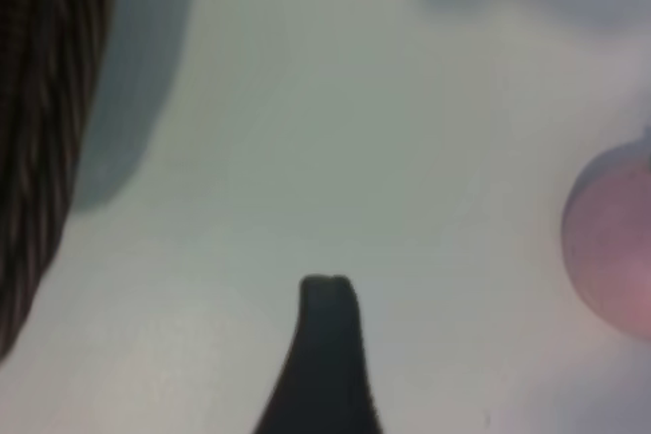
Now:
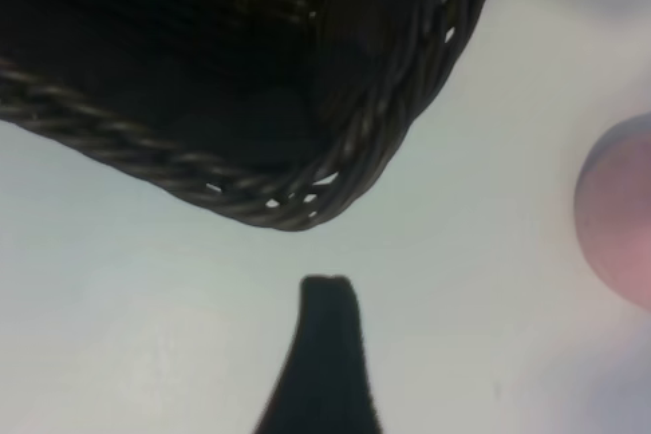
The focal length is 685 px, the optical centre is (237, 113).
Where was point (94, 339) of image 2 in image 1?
[85, 368]
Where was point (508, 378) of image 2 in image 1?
[498, 407]
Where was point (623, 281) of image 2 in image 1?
[610, 310]
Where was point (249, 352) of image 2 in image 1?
[241, 382]
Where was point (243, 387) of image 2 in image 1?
[234, 417]
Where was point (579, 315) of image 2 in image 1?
[568, 343]
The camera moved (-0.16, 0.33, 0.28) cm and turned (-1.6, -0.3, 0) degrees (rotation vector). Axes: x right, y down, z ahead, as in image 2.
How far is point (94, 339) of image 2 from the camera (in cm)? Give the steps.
In image 1: (85, 368)
Lens distortion: small
With the camera's turn undone = (85, 368) rotated by (1.6, 0.3, 0) degrees = (90, 346)
Parallax in y = 346 − 339 = 7 px, too small to triangulate
Depth by eye ≈ 23.2 cm
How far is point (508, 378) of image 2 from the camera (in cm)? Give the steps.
In image 1: (498, 407)
Lens distortion: small
With the camera's turn undone = (498, 407) rotated by (1.6, 0.3, 0) degrees = (499, 385)
Parallax in x = 499 − 508 = -9 px, too small to triangulate
Depth by eye ≈ 22.1 cm
